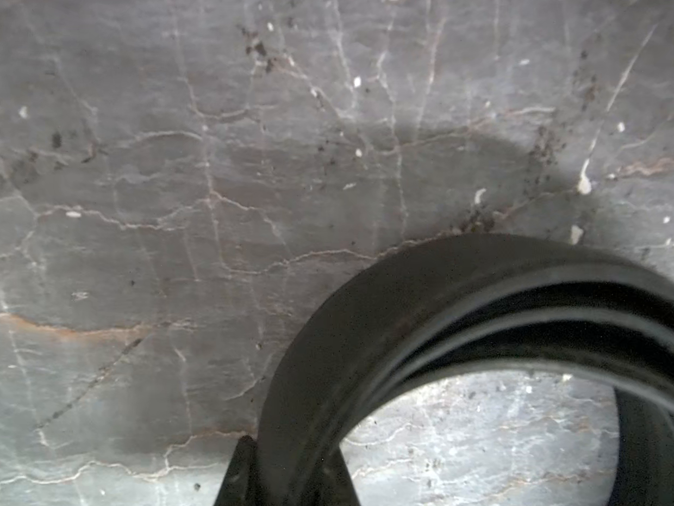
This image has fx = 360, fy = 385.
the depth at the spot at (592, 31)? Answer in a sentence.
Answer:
I'd estimate 0.097 m.
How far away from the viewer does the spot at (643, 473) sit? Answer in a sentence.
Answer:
I'd say 0.125 m.
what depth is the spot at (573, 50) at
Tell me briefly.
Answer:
Approximately 0.097 m.
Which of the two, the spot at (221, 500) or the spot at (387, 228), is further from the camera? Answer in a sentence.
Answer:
The spot at (387, 228) is the farther one.
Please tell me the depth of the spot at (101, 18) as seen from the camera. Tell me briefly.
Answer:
Somewhere near 0.073 m.
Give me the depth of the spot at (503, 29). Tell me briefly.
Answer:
Close to 0.093 m.
